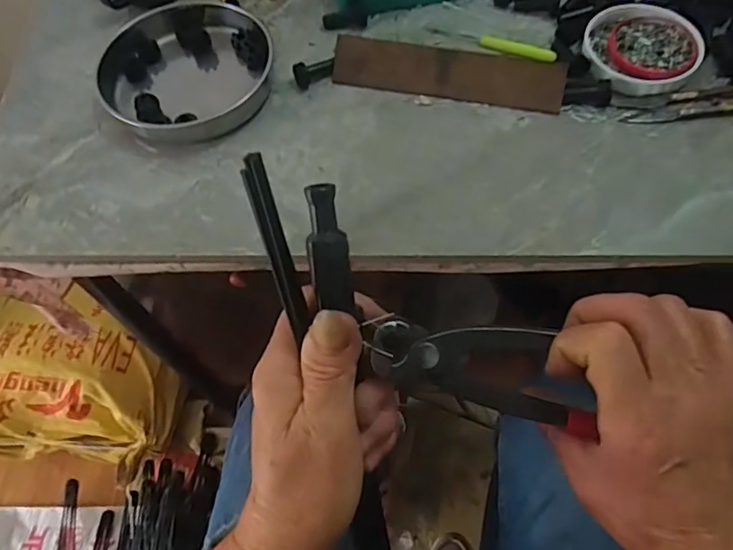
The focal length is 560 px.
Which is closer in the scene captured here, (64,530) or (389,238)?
(389,238)

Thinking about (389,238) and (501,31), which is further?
(501,31)

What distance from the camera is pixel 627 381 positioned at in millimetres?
228

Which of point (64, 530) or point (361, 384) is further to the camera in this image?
point (64, 530)

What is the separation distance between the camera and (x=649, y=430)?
0.735ft

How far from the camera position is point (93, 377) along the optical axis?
0.953 metres

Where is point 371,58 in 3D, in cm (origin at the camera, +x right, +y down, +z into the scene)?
(0.4, -17.4, 45.2)

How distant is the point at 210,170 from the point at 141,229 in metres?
0.069

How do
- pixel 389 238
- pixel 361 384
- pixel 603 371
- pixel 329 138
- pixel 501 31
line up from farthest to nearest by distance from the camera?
pixel 501 31 > pixel 329 138 > pixel 389 238 > pixel 361 384 > pixel 603 371

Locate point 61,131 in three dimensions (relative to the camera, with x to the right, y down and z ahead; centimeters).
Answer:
(-25.2, -11.8, 46.8)

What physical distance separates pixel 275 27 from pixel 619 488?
46.0 centimetres

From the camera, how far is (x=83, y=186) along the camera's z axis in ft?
1.436

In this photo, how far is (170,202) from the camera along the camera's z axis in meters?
0.419

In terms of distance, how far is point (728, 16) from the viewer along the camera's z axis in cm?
47.7

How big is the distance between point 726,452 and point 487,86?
1.027ft

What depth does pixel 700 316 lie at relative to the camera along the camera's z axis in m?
0.257

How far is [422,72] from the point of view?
0.448 m

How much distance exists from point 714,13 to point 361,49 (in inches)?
12.02

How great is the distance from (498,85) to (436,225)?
134mm

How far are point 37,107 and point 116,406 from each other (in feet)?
2.064

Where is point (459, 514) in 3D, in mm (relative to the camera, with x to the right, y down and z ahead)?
(168, 434, 1011)

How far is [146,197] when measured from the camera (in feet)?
1.393

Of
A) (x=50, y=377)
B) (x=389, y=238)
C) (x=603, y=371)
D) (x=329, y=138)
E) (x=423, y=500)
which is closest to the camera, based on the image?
(x=603, y=371)
